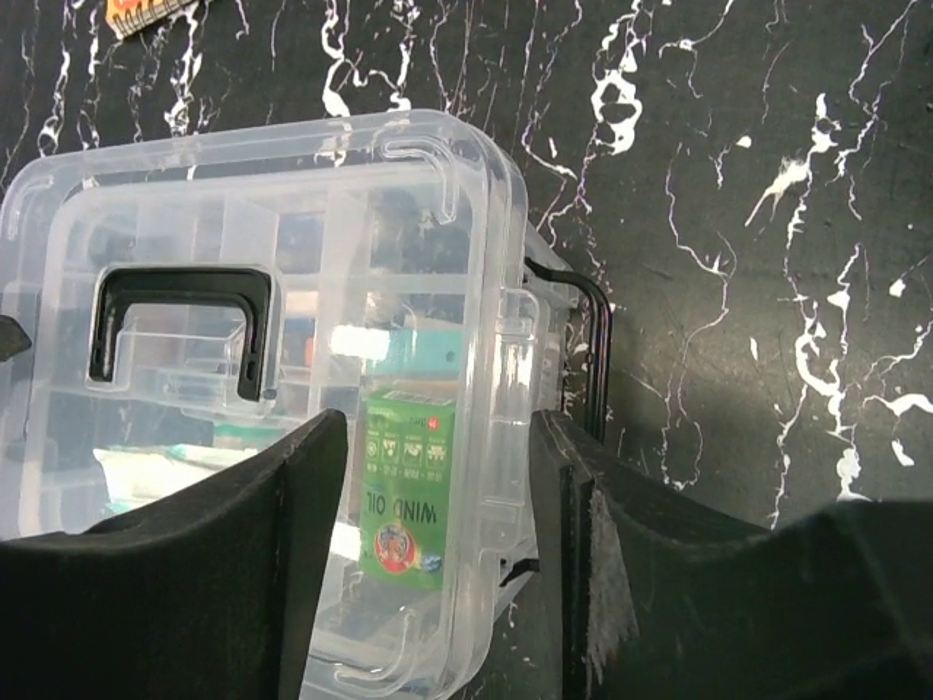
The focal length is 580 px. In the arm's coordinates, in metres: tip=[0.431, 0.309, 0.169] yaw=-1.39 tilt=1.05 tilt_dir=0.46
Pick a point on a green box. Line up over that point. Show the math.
Green box: at (410, 426)
Going straight down, the gripper lands at: (465, 419)
Error right in the picture ≈ -0.018 m
Error up in the picture ≈ -0.002 m
Picture right, in the arm's axes = (cos(yaw), sin(yaw)) = (cos(-1.39), sin(-1.39)) = (0.180, -0.984)
Picture up, in the arm's axes = (-sin(yaw), cos(yaw)) = (0.984, 0.180)
Move = error right * picture right + error up * picture up = -0.018 * (0.180, -0.984) + (-0.002) * (0.984, 0.180) = (-0.005, 0.017) m
Target = tip + move = (0.431, 0.309) + (-0.005, 0.017) = (0.426, 0.326) m
Length of the move = sqrt((-0.005)^2 + 0.017^2) = 0.018 m
Lined up already (within 0.02 m)? 0.018 < 0.02, so yes
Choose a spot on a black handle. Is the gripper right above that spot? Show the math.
Black handle: at (241, 288)
Going straight down, the gripper lands at: (465, 419)
Error right in the picture ≈ -0.082 m
Error up in the picture ≈ 0.046 m
Picture right, in the arm's axes = (cos(yaw), sin(yaw)) = (cos(-1.39), sin(-1.39)) = (0.180, -0.984)
Picture up, in the arm's axes = (-sin(yaw), cos(yaw)) = (0.984, 0.180)
Move = error right * picture right + error up * picture up = -0.082 * (0.180, -0.984) + 0.046 * (0.984, 0.180) = (0.031, 0.089) m
Target = tip + move = (0.431, 0.309) + (0.031, 0.089) = (0.462, 0.398) m
Length of the move = sqrt(0.031^2 + 0.089^2) = 0.094 m
Lined up (within 0.02 m)? 0.094 >= 0.02, so no
